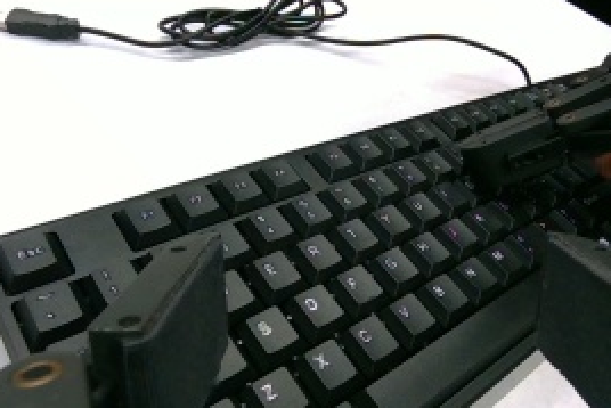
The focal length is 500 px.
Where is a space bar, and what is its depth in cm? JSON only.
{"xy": [395, 402], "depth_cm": 15.4}
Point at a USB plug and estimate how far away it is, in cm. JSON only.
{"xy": [19, 21], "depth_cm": 26.2}
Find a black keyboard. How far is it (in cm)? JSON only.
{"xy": [381, 260], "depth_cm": 18.9}
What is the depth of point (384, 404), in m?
0.152
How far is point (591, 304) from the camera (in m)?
0.084
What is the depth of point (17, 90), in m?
0.236
